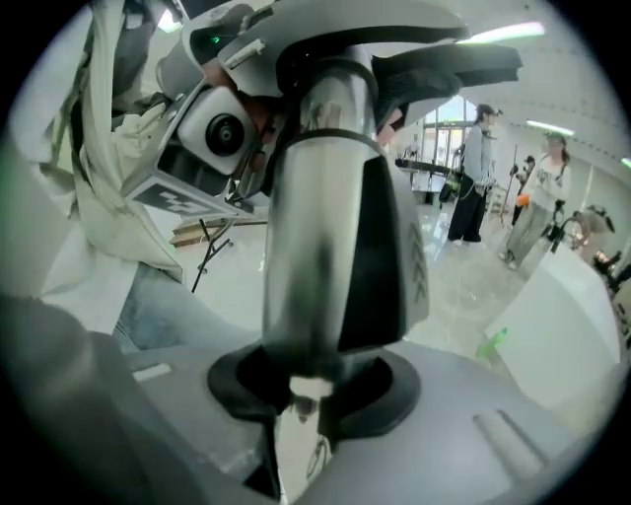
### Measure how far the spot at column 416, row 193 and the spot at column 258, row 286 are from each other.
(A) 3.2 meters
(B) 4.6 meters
(A) 3.2 meters

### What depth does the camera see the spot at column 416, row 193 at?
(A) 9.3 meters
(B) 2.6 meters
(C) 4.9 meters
(B) 2.6 meters

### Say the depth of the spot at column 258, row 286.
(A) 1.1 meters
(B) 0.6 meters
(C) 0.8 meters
(A) 1.1 meters

